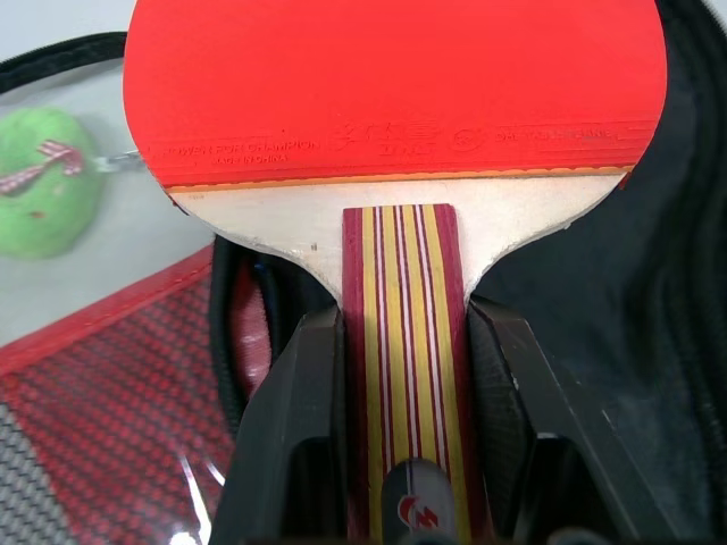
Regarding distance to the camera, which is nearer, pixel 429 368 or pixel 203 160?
pixel 429 368

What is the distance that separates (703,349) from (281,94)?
142mm

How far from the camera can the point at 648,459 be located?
4.87 inches

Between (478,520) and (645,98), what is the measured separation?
0.336ft

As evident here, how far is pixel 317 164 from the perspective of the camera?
0.10 metres

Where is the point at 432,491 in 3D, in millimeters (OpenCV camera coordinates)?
(12, 34, 70)

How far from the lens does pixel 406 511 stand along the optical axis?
0.223 ft

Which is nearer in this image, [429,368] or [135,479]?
[429,368]

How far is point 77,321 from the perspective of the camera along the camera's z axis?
15.7 centimetres

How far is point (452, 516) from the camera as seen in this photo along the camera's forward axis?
0.07 meters

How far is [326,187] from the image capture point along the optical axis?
10.4 centimetres

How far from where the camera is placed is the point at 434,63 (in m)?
0.11

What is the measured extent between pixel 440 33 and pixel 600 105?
42mm

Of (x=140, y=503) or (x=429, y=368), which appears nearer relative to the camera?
(x=429, y=368)

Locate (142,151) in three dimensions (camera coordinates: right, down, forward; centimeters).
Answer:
(-5.1, -2.9, 10.7)

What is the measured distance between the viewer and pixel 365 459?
0.246 feet

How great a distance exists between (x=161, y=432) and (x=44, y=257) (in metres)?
0.10

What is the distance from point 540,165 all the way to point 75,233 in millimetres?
180

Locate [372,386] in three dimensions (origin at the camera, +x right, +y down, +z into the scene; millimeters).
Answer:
(3, 20, 79)

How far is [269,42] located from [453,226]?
64 mm

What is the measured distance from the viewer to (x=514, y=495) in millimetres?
63
